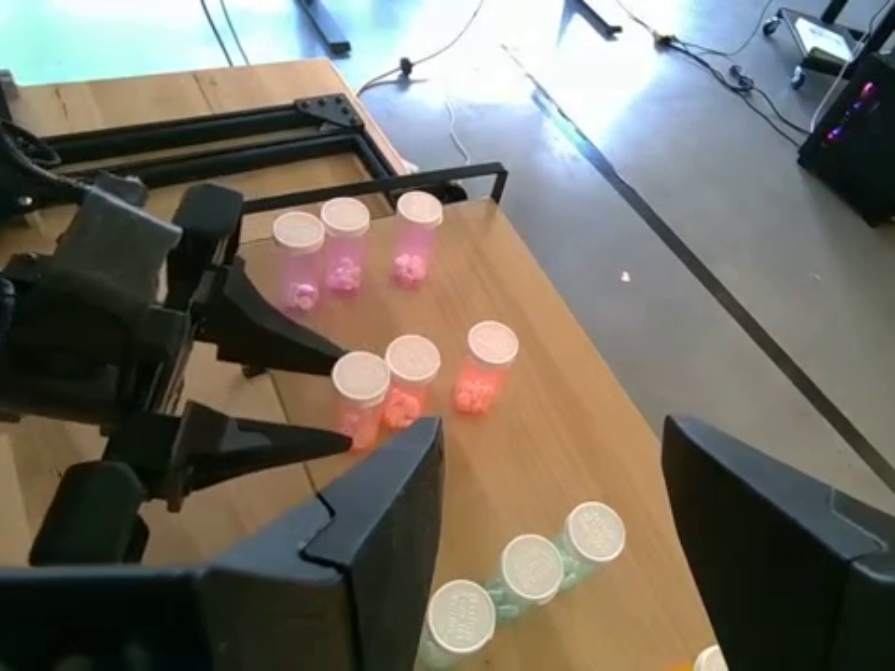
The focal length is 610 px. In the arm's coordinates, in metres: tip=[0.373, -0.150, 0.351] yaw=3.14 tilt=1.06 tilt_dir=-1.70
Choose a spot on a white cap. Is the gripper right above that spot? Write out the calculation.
White cap: at (342, 213)
Spot straight below the gripper: (446, 638)
Error right in the picture: about -0.072 m
Error up in the picture: about 0.211 m
Picture right, in the arm's axes = (cos(yaw), sin(yaw)) = (cos(3.14), sin(3.14)) = (-1.000, 0.002)
Picture up, in the arm's axes = (-sin(yaw), cos(yaw)) = (-0.002, -1.000)
Move = error right * picture right + error up * picture up = -0.072 * (-1.000, 0.002) + 0.211 * (-0.002, -1.000) = (0.072, -0.211) m
Goal = tip + move = (0.373, -0.150) + (0.072, -0.211) = (0.445, -0.361) m
Distance to move = sqrt(0.072^2 + (-0.211)^2) = 0.223 m
Lined up (within 0.02 m)? 0.223 >= 0.02, so no
